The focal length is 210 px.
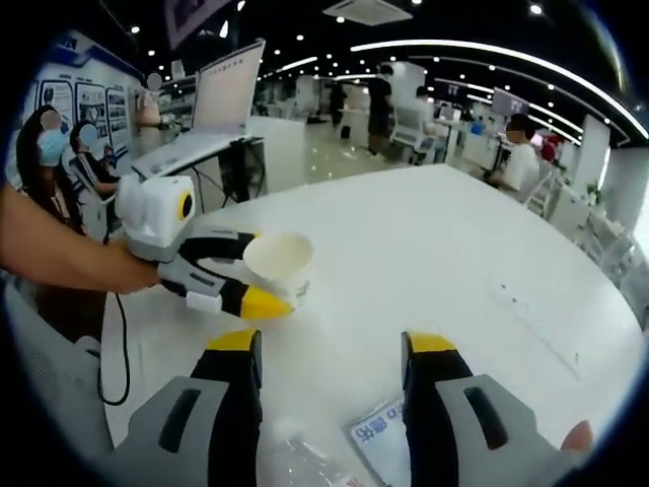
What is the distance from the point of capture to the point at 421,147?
246.3cm

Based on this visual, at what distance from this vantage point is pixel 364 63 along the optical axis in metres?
4.031

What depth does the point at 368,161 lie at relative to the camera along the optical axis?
3.382 m

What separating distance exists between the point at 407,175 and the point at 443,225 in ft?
1.008

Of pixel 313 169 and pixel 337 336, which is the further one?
pixel 313 169

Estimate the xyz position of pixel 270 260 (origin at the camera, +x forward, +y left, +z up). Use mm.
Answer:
(204, 58, -21)

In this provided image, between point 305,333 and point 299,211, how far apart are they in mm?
267

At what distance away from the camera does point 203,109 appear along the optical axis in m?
0.482

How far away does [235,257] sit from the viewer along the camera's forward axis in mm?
238

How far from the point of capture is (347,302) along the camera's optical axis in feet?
0.845

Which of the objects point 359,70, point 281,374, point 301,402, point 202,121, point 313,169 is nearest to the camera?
point 301,402

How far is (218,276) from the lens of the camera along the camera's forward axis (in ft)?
0.579

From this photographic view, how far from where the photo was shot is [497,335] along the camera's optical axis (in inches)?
7.93

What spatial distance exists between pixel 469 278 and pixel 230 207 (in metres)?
0.490

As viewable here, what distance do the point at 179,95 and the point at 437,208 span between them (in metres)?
4.816

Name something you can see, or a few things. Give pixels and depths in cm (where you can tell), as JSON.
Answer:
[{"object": "packet", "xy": [380, 441]}, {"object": "laptop", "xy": [218, 101], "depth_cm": 43.8}]

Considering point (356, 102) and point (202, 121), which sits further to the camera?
point (356, 102)

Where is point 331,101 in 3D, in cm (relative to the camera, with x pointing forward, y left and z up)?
(478.1, -3.6, 355.7)
